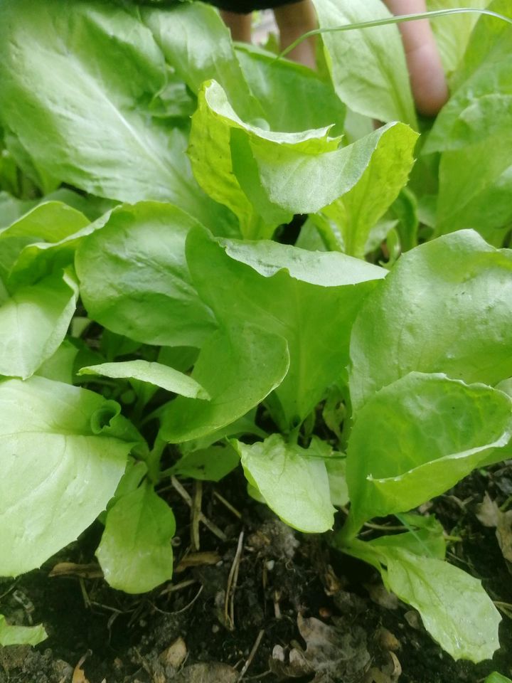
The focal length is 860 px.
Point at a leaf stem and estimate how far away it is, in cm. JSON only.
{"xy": [155, 459], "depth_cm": 29.1}
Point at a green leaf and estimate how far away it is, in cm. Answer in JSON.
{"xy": [286, 305], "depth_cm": 26.5}
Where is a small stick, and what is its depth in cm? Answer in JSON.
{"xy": [232, 585], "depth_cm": 27.9}
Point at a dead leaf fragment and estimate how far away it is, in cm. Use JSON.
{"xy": [334, 647], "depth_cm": 26.4}
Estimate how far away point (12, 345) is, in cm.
25.5
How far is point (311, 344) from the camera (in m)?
0.274
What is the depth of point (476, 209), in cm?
31.7
